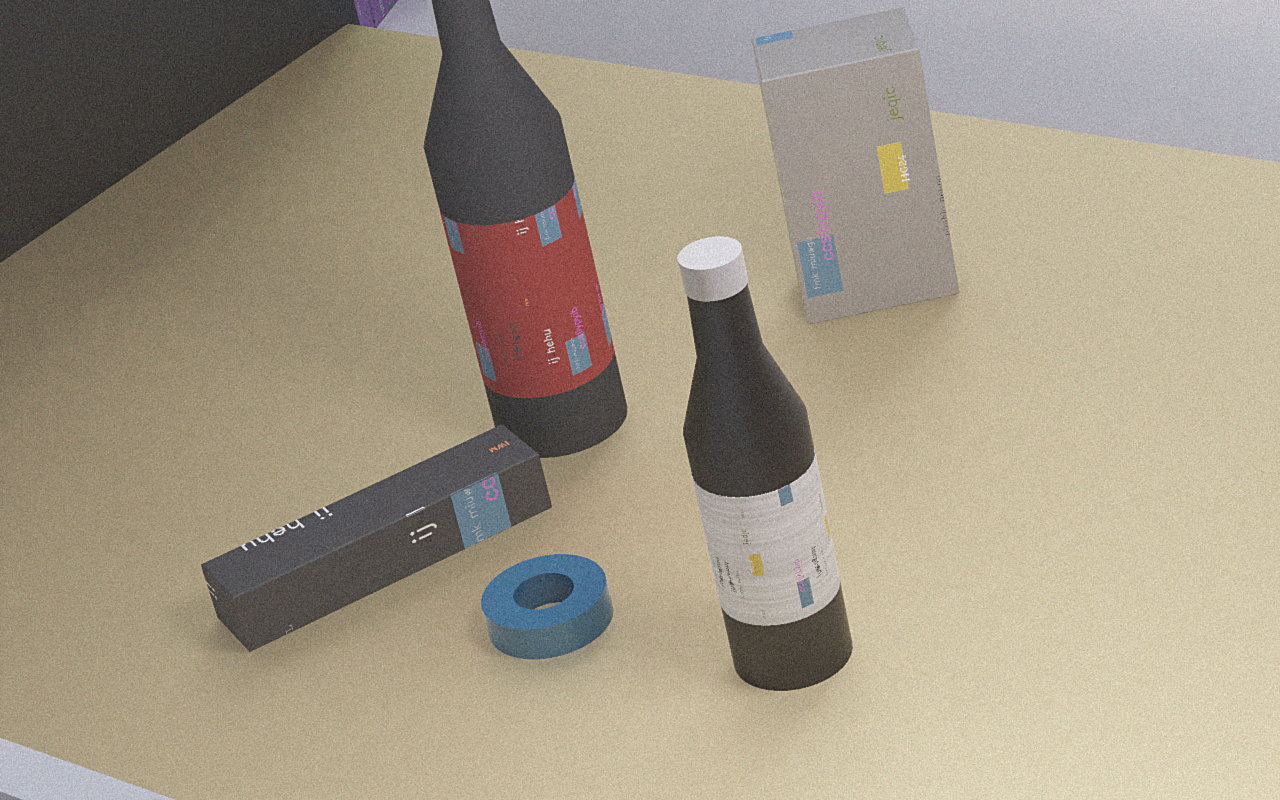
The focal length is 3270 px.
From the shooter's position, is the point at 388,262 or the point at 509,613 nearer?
the point at 509,613

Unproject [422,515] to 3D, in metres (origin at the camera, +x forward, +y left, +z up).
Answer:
(1.740, 0.116, -0.061)

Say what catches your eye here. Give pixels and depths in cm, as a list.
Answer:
- bottle (758,487): 153.8 cm

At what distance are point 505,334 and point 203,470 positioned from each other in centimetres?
21.9

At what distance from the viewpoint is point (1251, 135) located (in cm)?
208.8

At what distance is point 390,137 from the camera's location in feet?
7.280

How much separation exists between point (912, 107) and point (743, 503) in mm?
372

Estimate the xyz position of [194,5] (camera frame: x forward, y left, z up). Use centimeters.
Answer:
(227.0, 30.9, 27.4)

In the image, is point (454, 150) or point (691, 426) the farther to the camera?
point (454, 150)

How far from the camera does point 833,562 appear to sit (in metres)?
1.586

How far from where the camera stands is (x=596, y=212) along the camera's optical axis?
2067 millimetres

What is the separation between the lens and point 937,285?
188.9 cm

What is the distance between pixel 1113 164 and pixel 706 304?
0.558 meters

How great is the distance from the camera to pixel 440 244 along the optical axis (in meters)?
2.071

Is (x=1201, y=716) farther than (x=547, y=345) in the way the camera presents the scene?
No

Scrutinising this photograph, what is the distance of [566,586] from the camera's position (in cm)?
169.4

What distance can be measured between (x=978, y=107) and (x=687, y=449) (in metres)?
0.728

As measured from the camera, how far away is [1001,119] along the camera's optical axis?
7.243 ft
